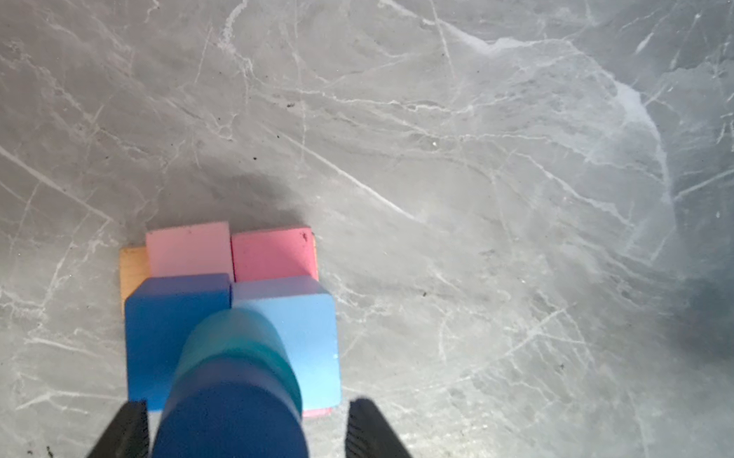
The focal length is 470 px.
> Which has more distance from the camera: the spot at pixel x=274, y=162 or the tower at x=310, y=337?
Probably the spot at pixel x=274, y=162.
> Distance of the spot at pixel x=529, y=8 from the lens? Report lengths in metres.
Roughly 0.22 metres from the viewpoint.
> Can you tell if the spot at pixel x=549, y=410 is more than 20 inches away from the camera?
No
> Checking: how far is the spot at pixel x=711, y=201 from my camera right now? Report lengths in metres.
Around 0.25 metres.
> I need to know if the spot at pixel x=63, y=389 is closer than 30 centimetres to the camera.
Yes
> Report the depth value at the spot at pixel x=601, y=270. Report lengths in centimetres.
About 24 centimetres from the camera.
